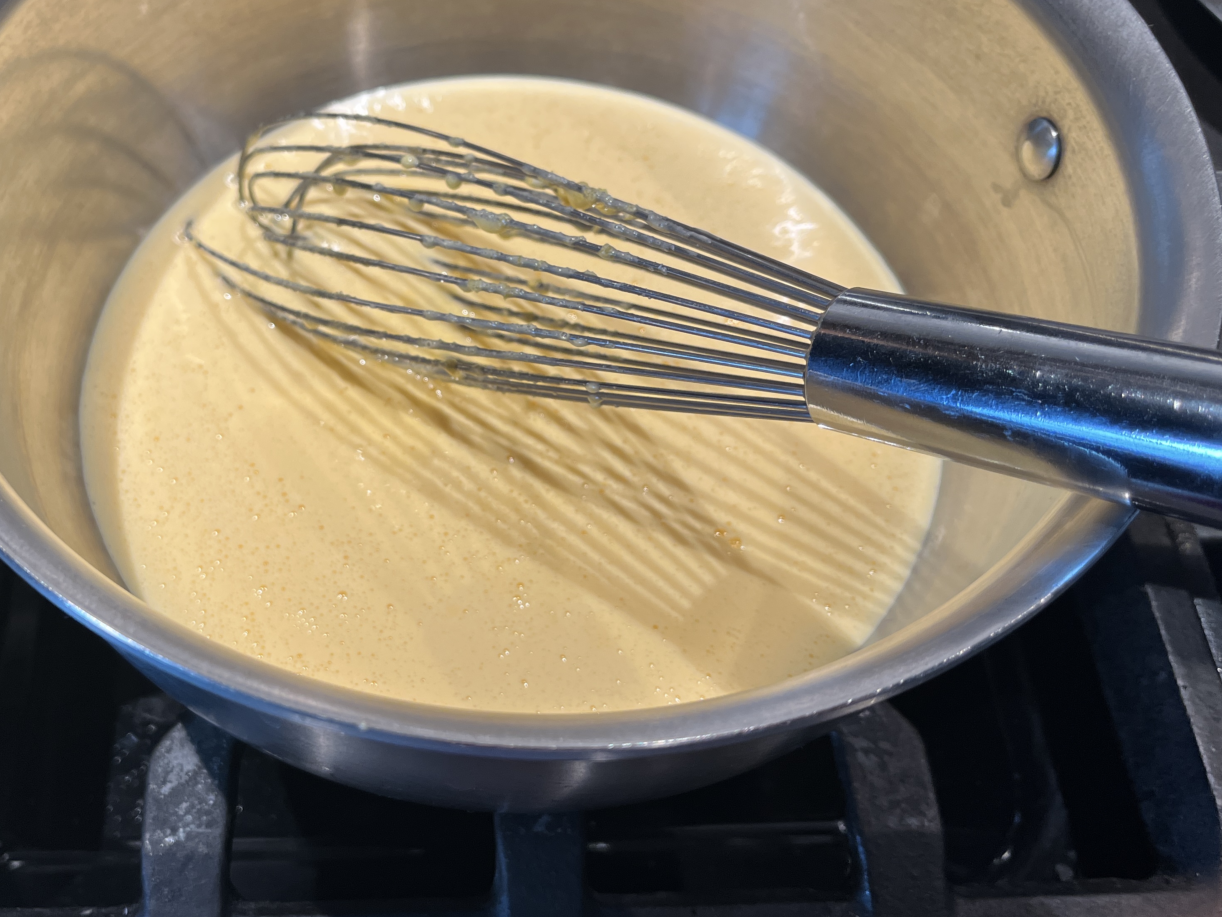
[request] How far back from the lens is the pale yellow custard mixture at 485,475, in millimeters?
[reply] 298 millimeters.
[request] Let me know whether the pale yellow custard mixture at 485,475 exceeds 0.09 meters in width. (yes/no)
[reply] Yes.
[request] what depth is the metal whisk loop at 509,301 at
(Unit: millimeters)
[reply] 318 millimeters.
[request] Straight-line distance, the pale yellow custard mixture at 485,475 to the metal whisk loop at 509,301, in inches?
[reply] 1.6 inches.
